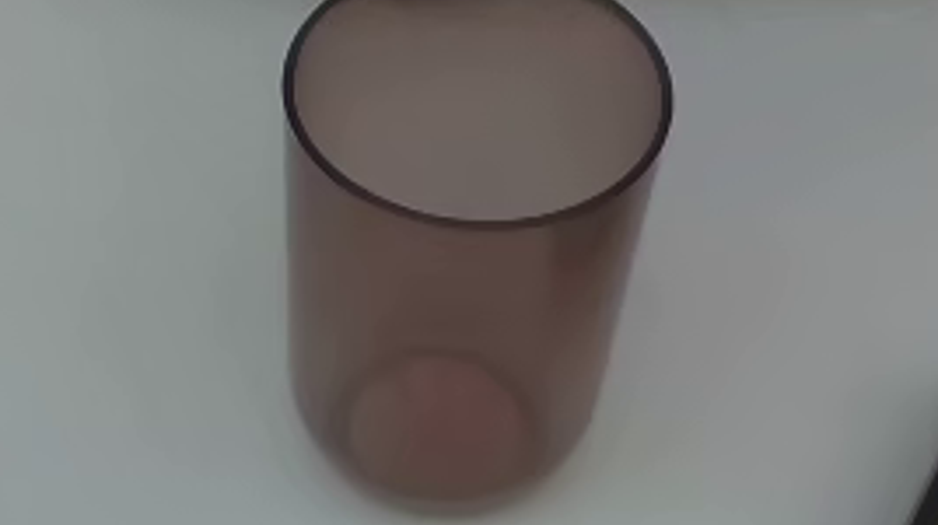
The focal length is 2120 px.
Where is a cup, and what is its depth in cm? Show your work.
Pixel: (474, 239)
Endpoints: (288, 239), (635, 239)
Size in the image = 635 - 288 = 347 px
Real size ≈ 6.4 cm
Depth = focal length × real size / size in the image = 2120 × 6.4 / 347 = 39.1 cm
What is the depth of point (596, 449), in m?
0.462
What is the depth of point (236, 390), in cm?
47.3
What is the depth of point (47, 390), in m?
0.473
